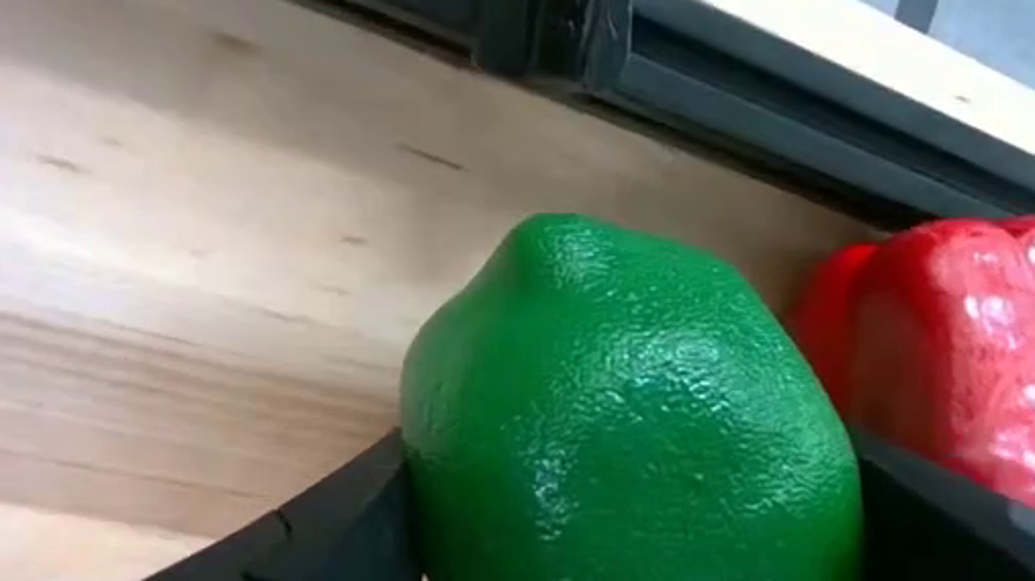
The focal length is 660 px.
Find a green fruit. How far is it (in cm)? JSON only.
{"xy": [635, 469], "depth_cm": 7.2}
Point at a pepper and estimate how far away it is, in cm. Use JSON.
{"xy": [980, 342], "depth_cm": 9.9}
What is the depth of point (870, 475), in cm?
8.5
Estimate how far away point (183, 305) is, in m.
0.116
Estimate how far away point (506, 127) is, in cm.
12.8
